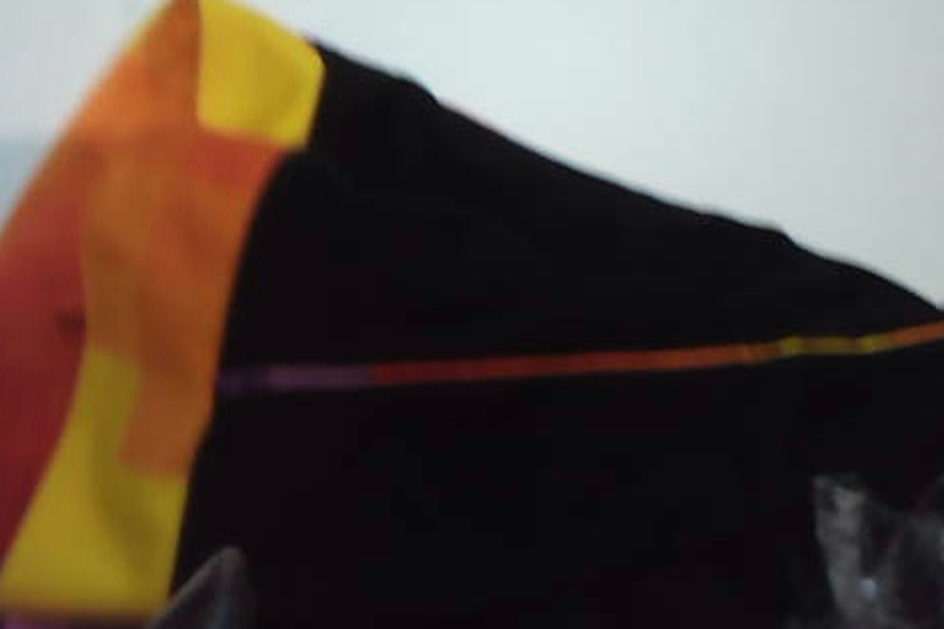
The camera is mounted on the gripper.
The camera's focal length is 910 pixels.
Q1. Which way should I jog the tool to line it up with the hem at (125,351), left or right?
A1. left

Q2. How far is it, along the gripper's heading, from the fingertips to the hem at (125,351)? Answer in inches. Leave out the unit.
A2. 3.6

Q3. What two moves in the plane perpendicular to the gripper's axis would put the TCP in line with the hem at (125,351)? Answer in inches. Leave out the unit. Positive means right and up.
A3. [-3.6, -1.5]

